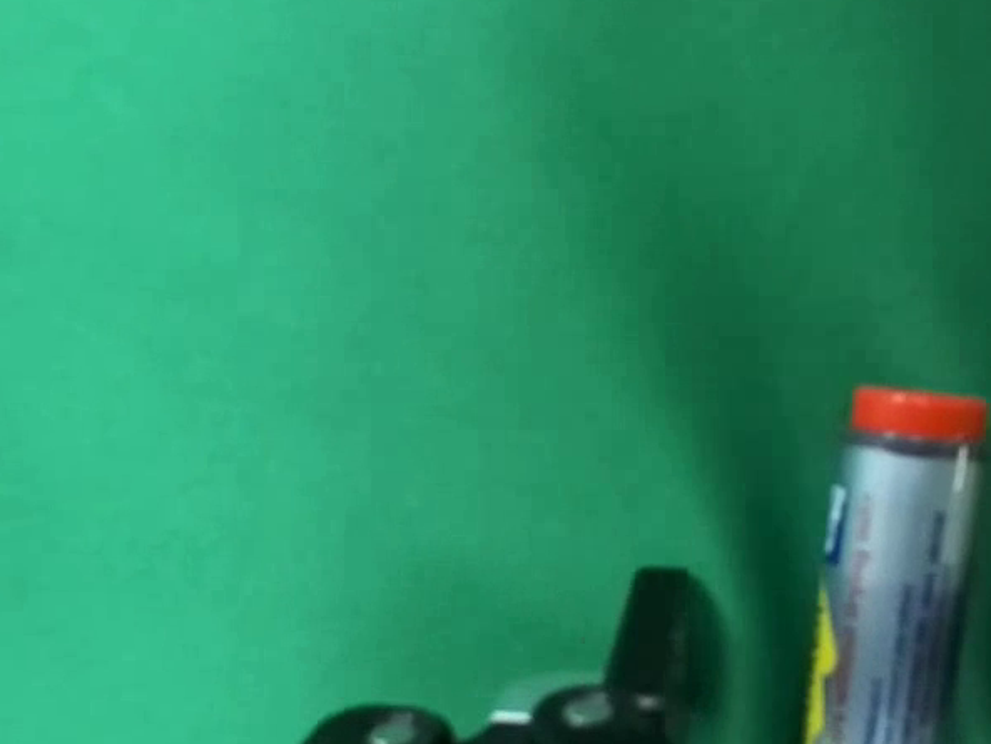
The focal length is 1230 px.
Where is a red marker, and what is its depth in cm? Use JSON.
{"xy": [901, 565], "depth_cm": 15.5}
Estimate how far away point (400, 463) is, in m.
0.164
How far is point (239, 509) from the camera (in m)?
0.164
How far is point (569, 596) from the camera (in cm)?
16.7
